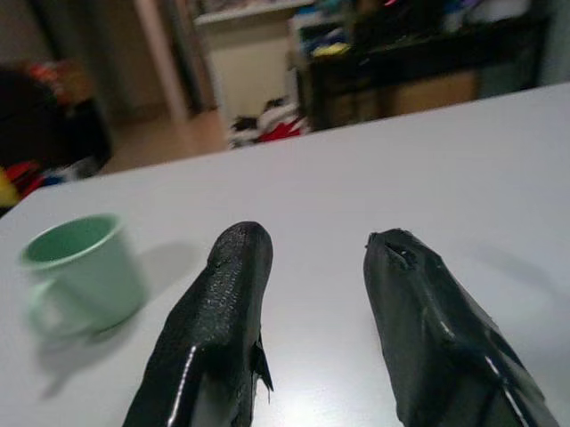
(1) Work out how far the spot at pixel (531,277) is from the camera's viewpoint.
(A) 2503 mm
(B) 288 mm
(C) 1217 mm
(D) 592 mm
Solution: B
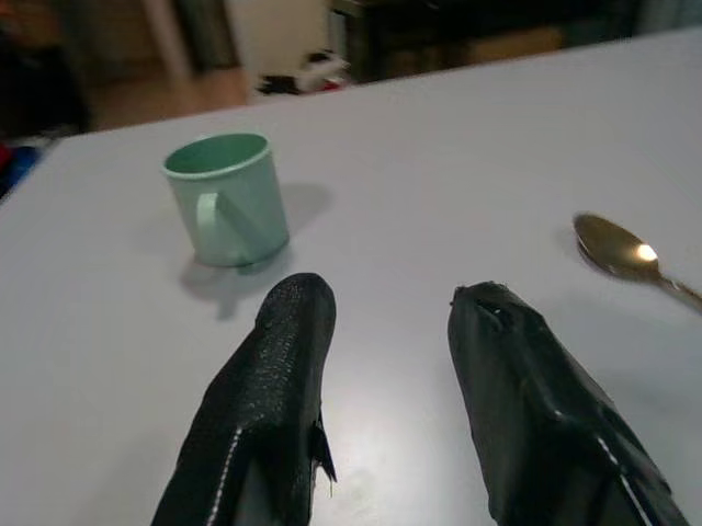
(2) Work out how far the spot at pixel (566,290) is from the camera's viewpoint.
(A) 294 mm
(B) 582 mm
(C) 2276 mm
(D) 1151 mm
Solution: A
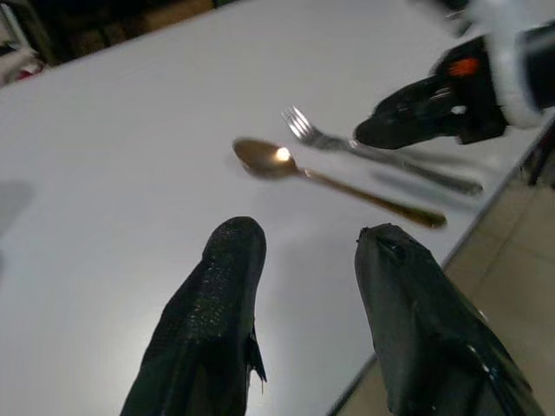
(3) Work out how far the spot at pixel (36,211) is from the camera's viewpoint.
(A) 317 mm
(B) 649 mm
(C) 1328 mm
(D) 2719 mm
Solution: A
